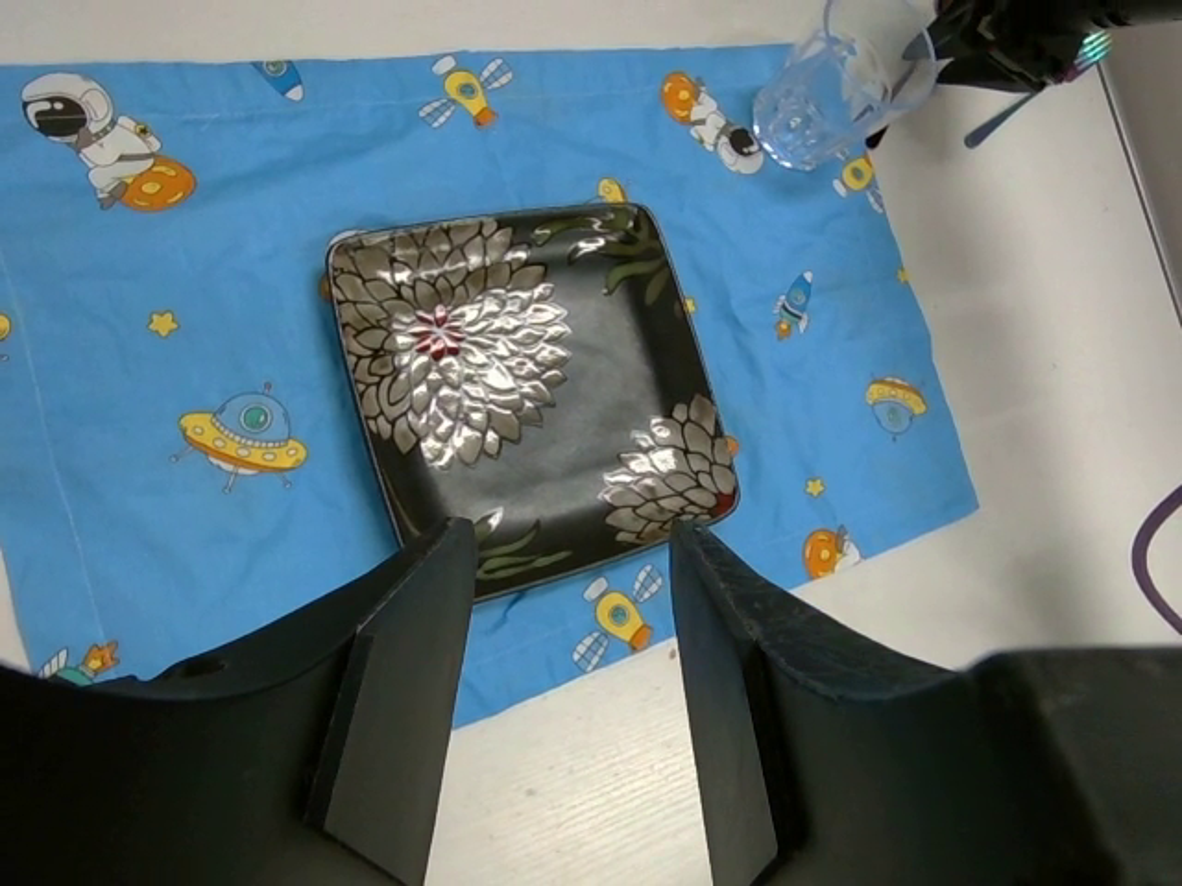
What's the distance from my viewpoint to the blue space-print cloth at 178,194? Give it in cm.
35
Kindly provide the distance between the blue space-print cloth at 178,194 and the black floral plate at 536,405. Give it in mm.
204
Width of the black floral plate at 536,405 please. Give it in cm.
19
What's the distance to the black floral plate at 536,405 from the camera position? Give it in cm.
40
